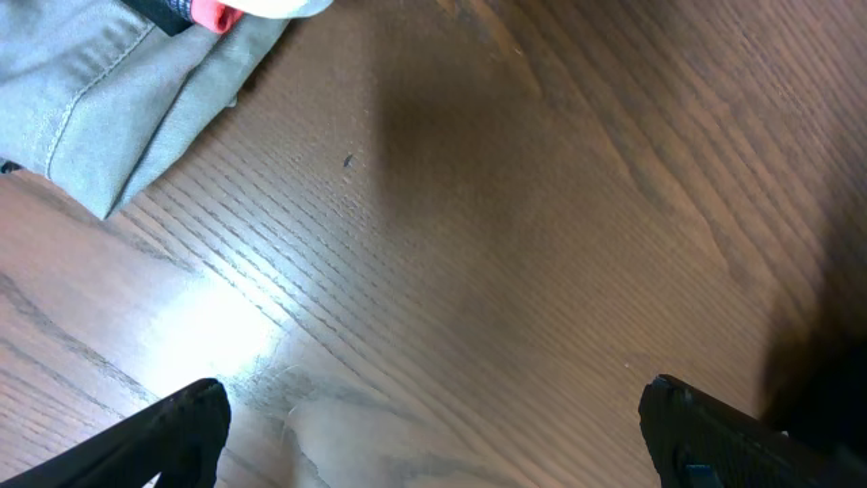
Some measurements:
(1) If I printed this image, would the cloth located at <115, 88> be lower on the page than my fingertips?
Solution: No.
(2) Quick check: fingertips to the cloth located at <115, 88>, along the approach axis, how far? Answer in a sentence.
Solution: In the pointing direction, the distance still to close between the jaws and the cloth located at <115, 88> is 10 centimeters.
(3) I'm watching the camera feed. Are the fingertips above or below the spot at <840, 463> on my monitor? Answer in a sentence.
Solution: In the photo, the fingertips are above the spot at <840, 463>.
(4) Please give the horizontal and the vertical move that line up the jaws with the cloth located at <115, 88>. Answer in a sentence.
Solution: You point straight at the cloth located at <115, 88> after moving 12 centimeters to the left and 5 centimeters up.
